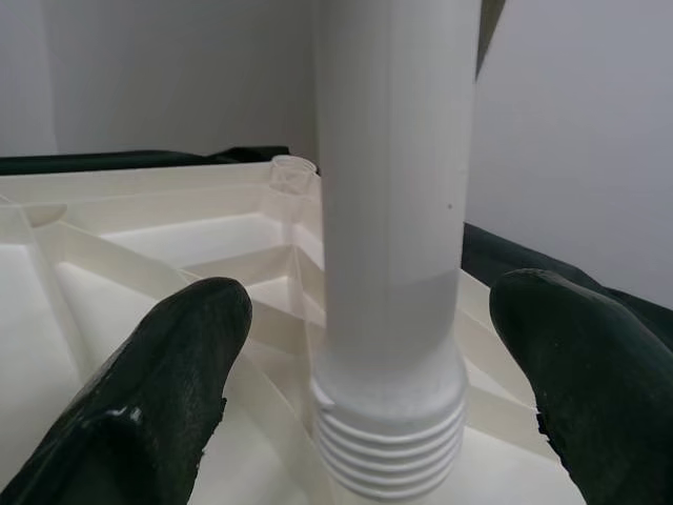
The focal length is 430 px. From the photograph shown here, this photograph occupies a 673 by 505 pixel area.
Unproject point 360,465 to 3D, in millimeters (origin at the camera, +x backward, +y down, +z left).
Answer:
(-94, 49, -6)

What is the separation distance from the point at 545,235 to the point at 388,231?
0.452 m

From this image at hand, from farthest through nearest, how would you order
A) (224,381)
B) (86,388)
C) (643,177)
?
(643,177)
(224,381)
(86,388)

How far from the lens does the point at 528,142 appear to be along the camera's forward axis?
1.523ft

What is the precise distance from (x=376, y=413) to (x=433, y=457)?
18mm

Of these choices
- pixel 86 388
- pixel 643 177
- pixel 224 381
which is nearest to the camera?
pixel 86 388

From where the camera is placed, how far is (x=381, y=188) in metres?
0.081

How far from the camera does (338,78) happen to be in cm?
7.8

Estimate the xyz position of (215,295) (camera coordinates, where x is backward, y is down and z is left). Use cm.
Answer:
(-8.6, 1.0, 2.4)

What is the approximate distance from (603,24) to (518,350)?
1.481 feet

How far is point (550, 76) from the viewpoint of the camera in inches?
17.27

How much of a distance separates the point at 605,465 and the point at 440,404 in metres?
0.035

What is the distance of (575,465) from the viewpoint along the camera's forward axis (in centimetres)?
7.1

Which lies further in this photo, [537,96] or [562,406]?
[537,96]

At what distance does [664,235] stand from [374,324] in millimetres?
454

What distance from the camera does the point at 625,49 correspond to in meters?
0.400

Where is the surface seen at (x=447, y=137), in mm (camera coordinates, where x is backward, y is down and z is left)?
(-80, -21, -21)

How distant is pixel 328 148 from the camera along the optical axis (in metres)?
0.085

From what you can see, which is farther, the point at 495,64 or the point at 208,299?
the point at 495,64

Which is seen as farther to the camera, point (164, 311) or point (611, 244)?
point (611, 244)

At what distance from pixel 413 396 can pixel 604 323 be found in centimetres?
4.1

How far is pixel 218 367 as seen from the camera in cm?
8.1

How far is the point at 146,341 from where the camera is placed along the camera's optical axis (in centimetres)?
6.7
